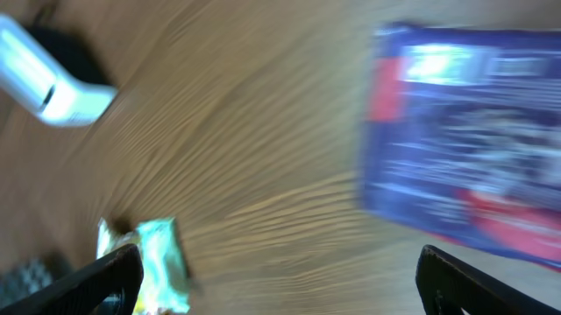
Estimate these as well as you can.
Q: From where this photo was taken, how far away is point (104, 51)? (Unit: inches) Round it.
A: Approximately 15 inches.
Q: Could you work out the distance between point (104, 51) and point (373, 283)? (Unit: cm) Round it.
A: Approximately 43 centimetres.
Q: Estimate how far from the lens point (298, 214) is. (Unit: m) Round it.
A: Approximately 0.29 metres.
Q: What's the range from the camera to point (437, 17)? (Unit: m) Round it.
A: Approximately 0.19 metres.
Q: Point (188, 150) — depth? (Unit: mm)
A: Approximately 350 millimetres.
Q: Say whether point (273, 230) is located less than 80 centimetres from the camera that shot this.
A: Yes.
